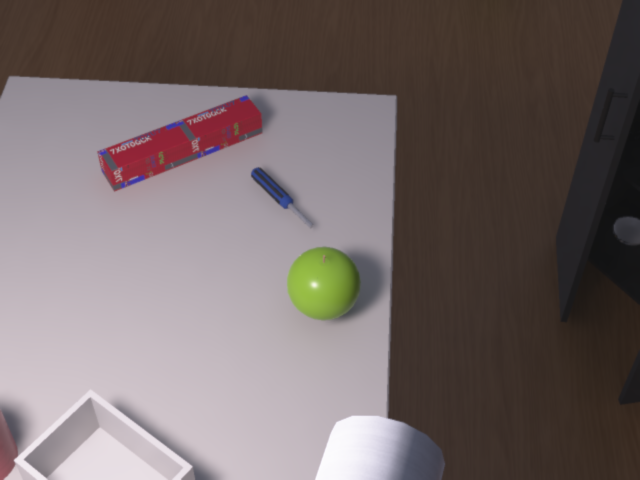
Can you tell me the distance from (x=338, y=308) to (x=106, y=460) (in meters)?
0.29

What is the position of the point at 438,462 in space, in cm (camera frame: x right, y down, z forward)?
(7.0, 13.1, 60.4)

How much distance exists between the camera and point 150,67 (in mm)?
2841

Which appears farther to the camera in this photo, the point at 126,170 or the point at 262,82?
the point at 262,82

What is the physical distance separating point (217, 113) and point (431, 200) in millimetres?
1271

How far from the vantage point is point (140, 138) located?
129.5 centimetres

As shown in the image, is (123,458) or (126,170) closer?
(123,458)

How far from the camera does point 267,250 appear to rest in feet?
4.02

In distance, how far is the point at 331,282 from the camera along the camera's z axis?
1108 mm

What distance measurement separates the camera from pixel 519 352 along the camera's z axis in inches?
88.22

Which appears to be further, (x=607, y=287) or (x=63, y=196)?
(x=607, y=287)

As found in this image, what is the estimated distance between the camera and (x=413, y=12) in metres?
3.01

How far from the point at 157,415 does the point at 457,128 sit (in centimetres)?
176.2

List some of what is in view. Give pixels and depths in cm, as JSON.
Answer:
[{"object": "box", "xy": [180, 142], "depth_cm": 129.0}]

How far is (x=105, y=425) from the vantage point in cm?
105.1

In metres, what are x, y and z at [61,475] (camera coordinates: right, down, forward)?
(-0.259, 0.236, 1.032)

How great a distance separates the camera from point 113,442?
105.7 centimetres

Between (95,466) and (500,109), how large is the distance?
1.93 meters
